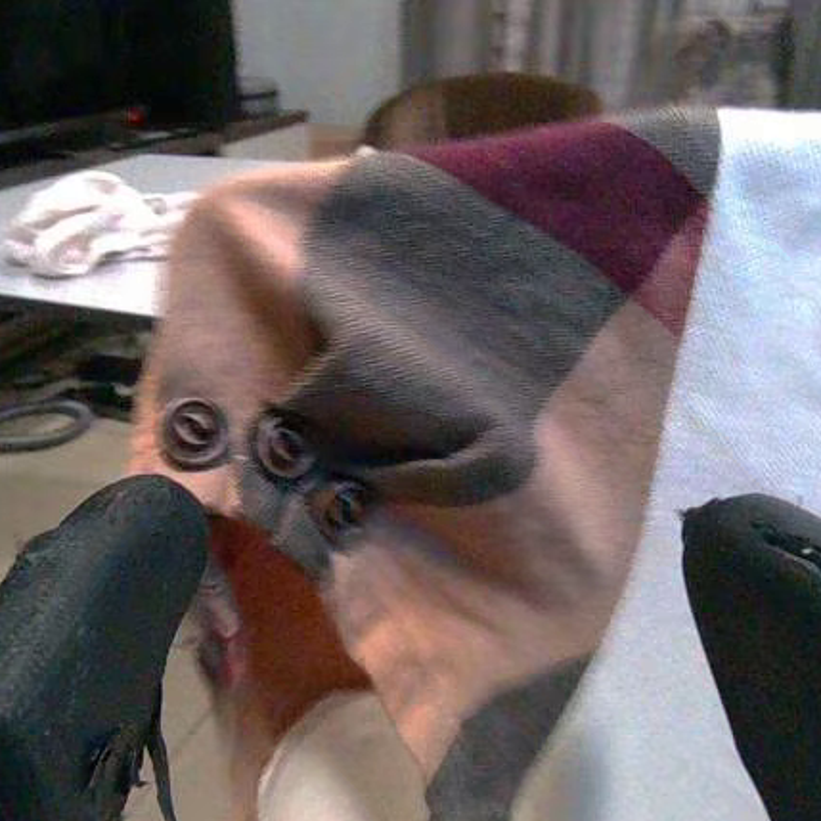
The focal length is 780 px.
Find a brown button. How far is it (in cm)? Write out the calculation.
Pixel: (194, 425)
Edge pixels: (195, 399), (195, 469)
Size in the image = 469 - 399 = 70 px
Real size: about 1.1 cm
Depth = focal length * real size / size in the image = 780 * 1.1 / 70 = 12.3 cm
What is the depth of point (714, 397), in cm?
12.8
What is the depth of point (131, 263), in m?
0.778
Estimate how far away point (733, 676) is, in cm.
8.7
